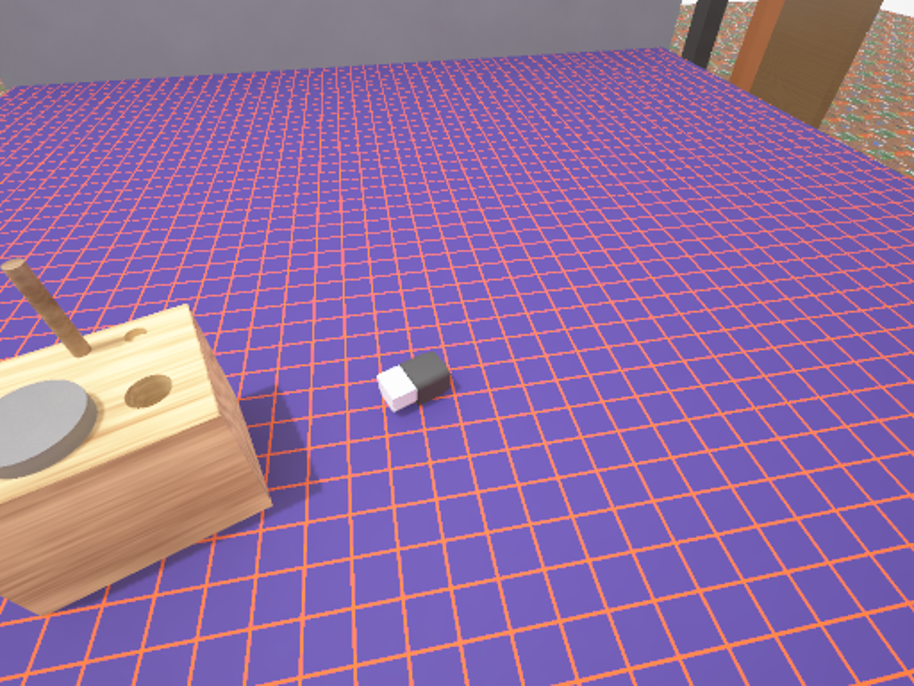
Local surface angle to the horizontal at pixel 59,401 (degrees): 0
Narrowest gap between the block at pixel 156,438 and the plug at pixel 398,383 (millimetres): 67
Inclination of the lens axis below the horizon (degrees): 45
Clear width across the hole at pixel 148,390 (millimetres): 16
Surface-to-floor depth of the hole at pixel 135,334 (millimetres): 4
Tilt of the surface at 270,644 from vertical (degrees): 90
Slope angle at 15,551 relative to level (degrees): 90
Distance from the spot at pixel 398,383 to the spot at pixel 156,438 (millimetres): 110
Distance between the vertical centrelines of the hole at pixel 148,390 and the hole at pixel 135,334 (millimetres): 35
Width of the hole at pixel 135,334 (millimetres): 9
